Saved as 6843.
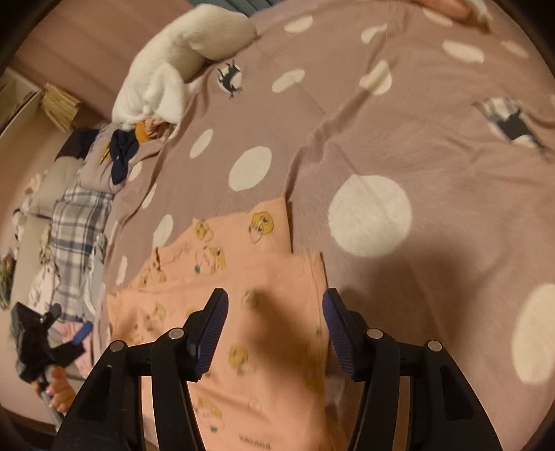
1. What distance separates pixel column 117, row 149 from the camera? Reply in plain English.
The distance from the camera to pixel column 117, row 149 comes out to 54.7 centimetres.
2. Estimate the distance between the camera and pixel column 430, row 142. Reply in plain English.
Looking through the camera, pixel column 430, row 142 is about 13.4 centimetres away.
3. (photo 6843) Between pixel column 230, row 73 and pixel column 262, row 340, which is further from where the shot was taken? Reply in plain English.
From the camera's viewpoint, the farther of pixel column 262, row 340 and pixel column 230, row 73 is pixel column 230, row 73.
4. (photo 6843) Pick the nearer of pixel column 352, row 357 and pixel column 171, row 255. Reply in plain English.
Comparing pixel column 352, row 357 and pixel column 171, row 255, the smaller distance from the camera belongs to pixel column 352, row 357.
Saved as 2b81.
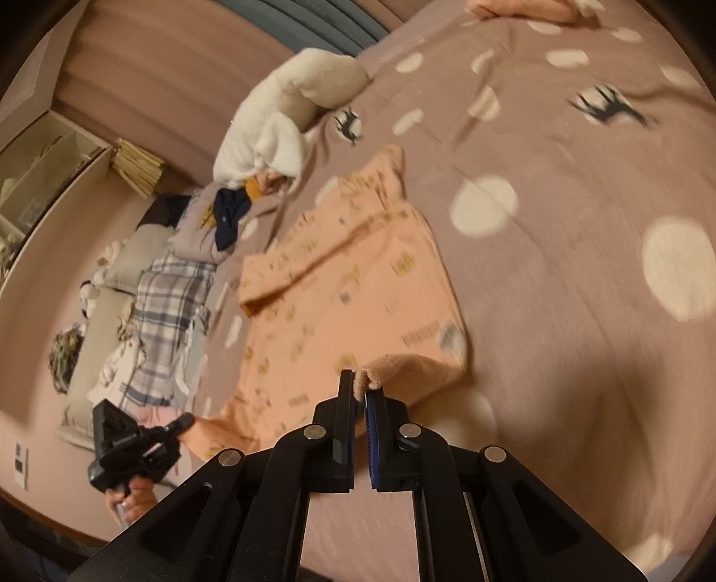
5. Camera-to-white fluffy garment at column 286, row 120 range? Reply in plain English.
In this image, the depth of the white fluffy garment at column 286, row 120 is roughly 50.5 centimetres.
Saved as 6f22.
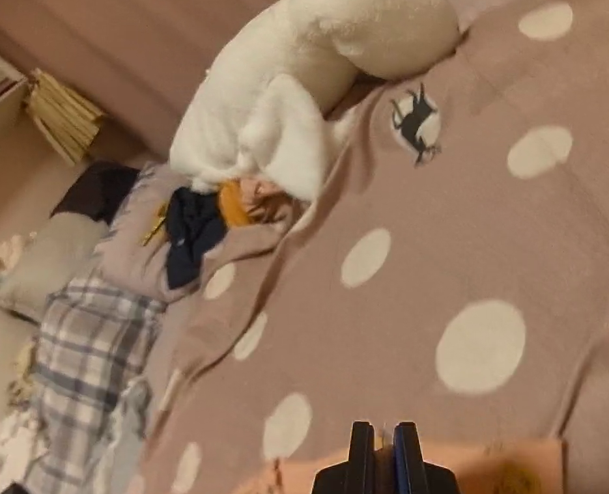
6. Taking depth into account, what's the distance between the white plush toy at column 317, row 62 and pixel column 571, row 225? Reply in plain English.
Taking depth into account, the white plush toy at column 317, row 62 and pixel column 571, row 225 are 37.4 centimetres apart.
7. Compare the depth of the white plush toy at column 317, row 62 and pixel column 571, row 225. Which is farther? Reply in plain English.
Between the white plush toy at column 317, row 62 and pixel column 571, row 225, the more distant from the lens is the white plush toy at column 317, row 62.
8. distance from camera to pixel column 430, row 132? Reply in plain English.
The estimated depth of pixel column 430, row 132 from the camera is 43.6 centimetres.
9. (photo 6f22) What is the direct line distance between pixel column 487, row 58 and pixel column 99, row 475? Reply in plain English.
As the crow flies, pixel column 487, row 58 to pixel column 99, row 475 is 92.7 centimetres.
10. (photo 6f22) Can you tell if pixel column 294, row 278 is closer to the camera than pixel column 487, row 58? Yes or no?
no
